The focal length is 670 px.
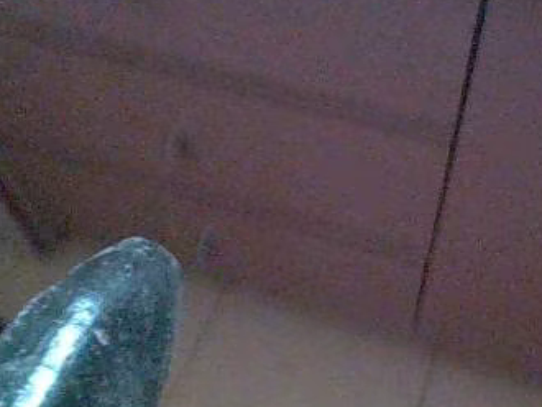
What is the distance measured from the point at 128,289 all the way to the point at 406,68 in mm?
393

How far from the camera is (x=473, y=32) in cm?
39.3

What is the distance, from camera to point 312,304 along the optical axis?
32.92 inches

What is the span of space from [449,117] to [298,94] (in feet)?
0.394

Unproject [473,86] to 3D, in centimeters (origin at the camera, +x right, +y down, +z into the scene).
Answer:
(13.4, -7.8, 42.6)

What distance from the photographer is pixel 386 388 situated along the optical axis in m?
0.786

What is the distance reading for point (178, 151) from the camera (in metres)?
0.668

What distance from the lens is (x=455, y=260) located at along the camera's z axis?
610 mm

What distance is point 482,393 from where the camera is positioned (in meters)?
0.768

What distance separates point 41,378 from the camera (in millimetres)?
65

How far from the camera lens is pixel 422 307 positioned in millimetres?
727

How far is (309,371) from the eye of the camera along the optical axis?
0.806 meters

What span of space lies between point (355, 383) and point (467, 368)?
0.140 m

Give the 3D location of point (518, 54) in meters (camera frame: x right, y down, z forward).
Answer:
(0.150, -0.091, 0.389)

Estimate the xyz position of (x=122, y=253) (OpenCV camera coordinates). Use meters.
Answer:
(-0.019, 0.006, 0.088)

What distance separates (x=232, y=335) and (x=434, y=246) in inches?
13.17
